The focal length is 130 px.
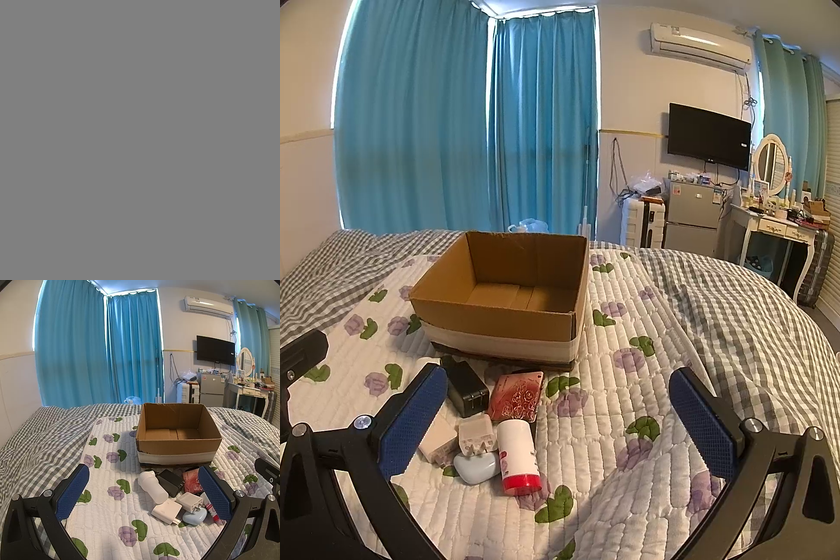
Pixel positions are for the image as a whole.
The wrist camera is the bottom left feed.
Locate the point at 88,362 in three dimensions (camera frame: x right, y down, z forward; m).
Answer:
(-0.659, -0.740, 1.488)

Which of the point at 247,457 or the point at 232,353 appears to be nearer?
the point at 247,457

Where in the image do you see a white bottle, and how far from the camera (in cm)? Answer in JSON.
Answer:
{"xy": [153, 487], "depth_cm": 26.8}

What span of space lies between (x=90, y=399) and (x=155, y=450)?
1473mm

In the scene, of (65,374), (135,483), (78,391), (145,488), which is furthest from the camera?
(78,391)

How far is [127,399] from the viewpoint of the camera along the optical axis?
2.236 metres

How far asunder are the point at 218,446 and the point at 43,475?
1.340ft

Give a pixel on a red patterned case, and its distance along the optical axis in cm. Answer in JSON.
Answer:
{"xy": [193, 484], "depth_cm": 28.5}

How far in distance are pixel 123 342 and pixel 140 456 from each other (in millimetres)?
2264

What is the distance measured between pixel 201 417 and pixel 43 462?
0.501m

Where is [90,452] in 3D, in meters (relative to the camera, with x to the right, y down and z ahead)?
(-0.144, 0.093, 0.354)

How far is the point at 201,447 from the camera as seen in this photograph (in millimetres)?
291

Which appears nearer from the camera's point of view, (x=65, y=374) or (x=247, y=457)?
(x=247, y=457)

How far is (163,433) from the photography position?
18.60 inches

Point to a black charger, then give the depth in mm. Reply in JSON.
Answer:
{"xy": [170, 482], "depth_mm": 277}

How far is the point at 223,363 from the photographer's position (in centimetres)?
176.1

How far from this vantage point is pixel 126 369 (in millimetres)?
2220

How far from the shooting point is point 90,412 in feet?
2.100

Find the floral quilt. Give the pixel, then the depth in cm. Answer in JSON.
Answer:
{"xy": [109, 452], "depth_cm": 39.2}

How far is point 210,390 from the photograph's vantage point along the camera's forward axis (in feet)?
5.563

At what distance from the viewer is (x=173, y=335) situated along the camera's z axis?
1.825 m

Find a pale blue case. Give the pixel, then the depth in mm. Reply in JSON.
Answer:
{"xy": [194, 516], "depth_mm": 199}
